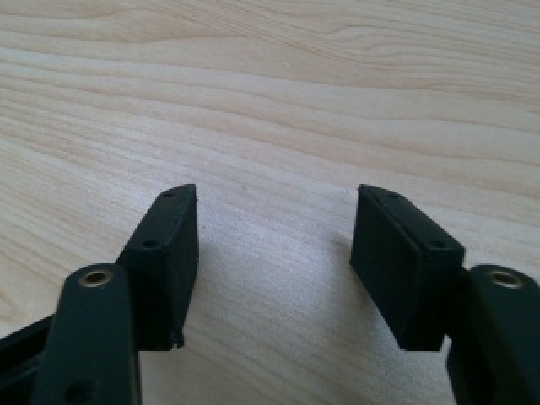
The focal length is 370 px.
Q: How far from the camera would you say the spot at pixel (x=172, y=334) is?
A: roughly 2.8 inches
Q: How far from the camera would you say the spot at pixel (x=311, y=132) is?
A: roughly 5.3 inches
Q: How far from the camera would you say the spot at pixel (x=417, y=172) is?
A: roughly 5.1 inches
Q: How far from the camera would you say the spot at pixel (x=213, y=280) is?
A: roughly 4.2 inches
Q: How far from the camera would you say the spot at pixel (x=208, y=56) is?
A: roughly 6.0 inches
Q: How far from the camera would you say the spot at pixel (x=529, y=230) is?
A: roughly 4.8 inches
